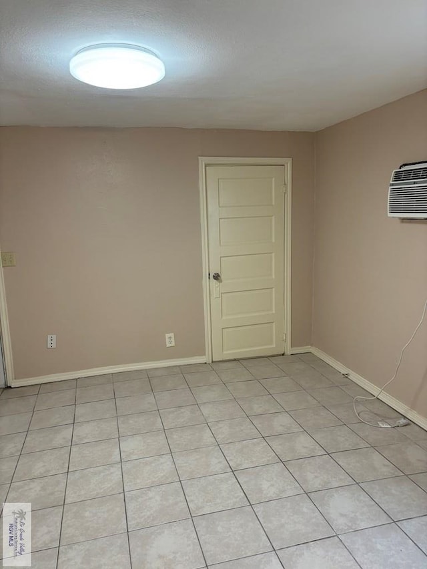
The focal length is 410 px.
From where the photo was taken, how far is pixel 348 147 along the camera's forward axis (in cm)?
350

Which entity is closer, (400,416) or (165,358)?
(400,416)

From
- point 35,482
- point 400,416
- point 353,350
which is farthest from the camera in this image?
point 353,350

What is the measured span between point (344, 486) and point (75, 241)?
2.83 meters

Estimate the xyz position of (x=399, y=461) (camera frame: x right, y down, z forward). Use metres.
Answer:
(1.12, 1.07, 2.46)

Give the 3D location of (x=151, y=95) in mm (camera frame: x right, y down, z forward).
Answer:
(-394, -1206, 2617)

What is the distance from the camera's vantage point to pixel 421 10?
5.24 feet

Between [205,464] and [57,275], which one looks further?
[57,275]

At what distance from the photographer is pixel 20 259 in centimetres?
355

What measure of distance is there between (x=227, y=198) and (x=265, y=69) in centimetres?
175

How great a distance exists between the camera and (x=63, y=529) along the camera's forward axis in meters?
2.02

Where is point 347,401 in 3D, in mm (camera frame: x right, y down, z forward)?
(1068, 927, 3256)

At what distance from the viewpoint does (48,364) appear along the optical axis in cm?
376

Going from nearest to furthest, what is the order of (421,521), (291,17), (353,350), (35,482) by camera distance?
(291,17) < (421,521) < (35,482) < (353,350)

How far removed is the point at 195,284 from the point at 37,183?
1.67 m

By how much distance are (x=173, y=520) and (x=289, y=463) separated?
2.62ft

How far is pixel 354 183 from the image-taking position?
11.3ft

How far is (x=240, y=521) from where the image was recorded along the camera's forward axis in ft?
6.67

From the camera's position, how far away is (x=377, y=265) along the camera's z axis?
323 centimetres

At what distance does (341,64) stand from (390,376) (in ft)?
7.34

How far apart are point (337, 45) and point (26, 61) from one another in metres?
1.50

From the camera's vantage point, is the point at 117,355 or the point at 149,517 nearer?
the point at 149,517

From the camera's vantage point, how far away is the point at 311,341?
440 centimetres
